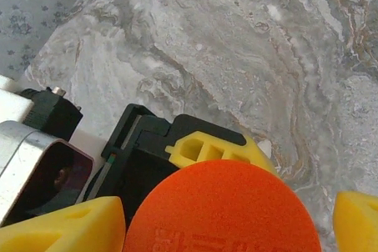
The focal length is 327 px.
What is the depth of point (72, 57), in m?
0.593
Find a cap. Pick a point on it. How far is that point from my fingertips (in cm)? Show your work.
Where the fingertips would meet: at (228, 209), depth ≈ 9.3 cm
Cap: at (222, 228), depth ≈ 7.7 cm
Ahead = object depth - fingertip depth = 7.7 - 9.3 = -1.6 cm
Right of the fingertips ≈ -0.2 cm
Down from the fingertips ≈ -0.2 cm
Straight-line distance = sqrt(ahead^2 + right^2 + down^2) = sqrt((-1.6)^2 + (-0.2)^2 + (-0.2)^2) = 1.6 cm
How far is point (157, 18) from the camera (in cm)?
52.8
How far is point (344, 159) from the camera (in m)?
0.317
